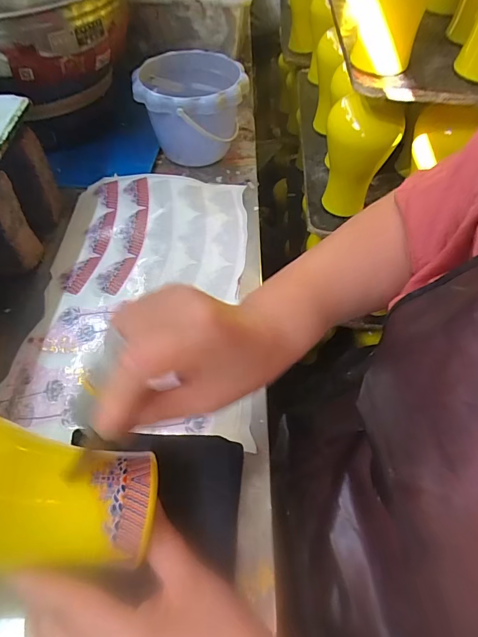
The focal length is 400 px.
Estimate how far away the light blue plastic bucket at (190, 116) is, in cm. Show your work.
Endpoints: (131, 87), (249, 87)
Real span ≈ 17.7 cm
Apparent span = 249 − 131 = 118 px
Depth = focal length × real span ÷ apparent span = 400 × 17.7 ÷ 118 = 60.0 cm
